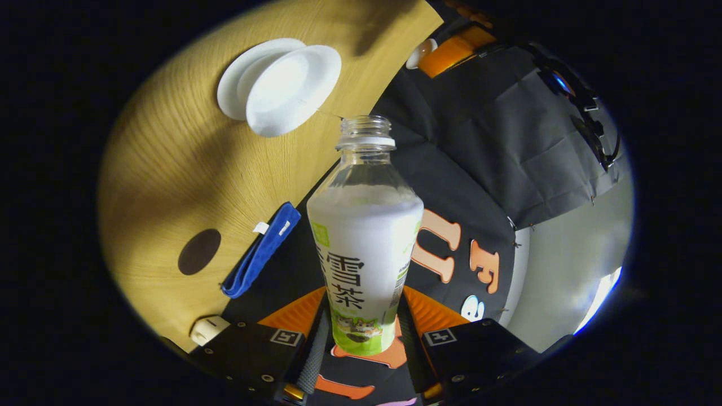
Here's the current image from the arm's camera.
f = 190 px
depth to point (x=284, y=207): 14.2 inches
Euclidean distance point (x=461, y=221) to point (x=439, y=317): 27.6 inches
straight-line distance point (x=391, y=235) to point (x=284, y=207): 13.3 inches
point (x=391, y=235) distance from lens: 2.8 inches
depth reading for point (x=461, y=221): 26.7 inches
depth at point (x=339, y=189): 3.0 inches
